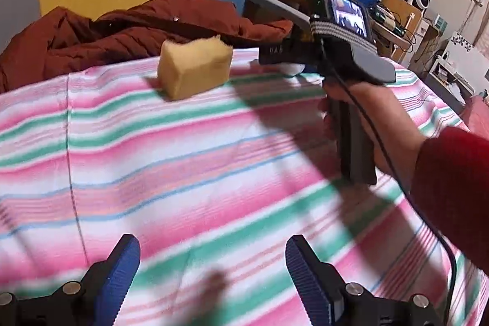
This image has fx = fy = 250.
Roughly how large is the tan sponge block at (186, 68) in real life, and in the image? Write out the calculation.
True size ≈ 8.2 cm
Edges: (157, 71), (230, 65)
Apparent size = √((230 − 157)² + (71 − 65)²) = 73 px
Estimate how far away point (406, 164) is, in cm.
15.9
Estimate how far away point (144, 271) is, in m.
0.156
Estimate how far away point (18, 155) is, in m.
0.190
